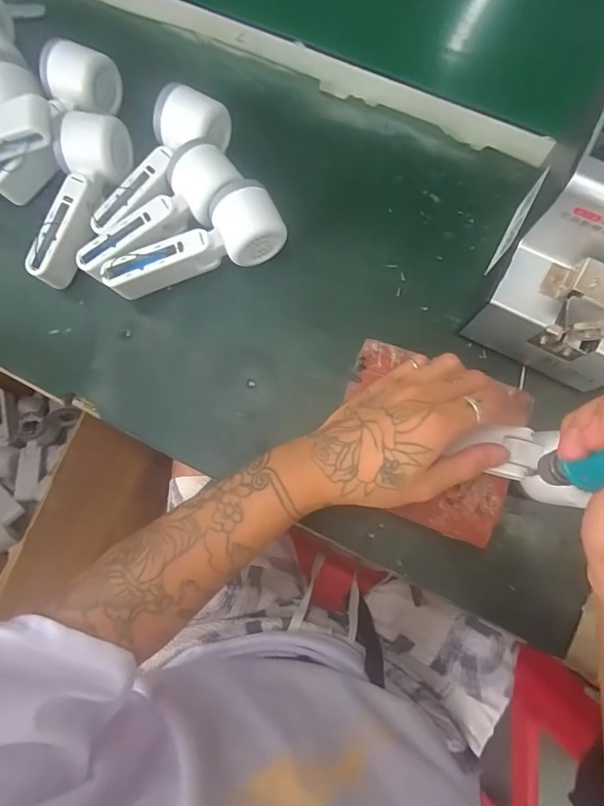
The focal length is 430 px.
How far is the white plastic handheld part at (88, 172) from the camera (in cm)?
40.3
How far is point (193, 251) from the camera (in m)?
0.365
